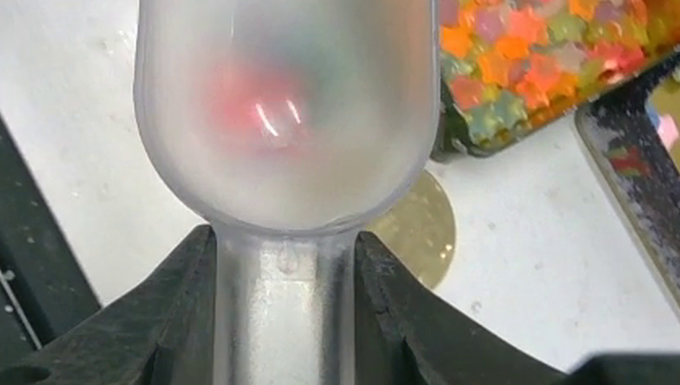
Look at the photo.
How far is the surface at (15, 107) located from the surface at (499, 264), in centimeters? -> 27.2
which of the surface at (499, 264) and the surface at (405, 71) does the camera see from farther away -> surface at (499, 264)
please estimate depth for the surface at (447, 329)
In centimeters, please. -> 9.2
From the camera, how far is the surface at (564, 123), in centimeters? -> 42.8
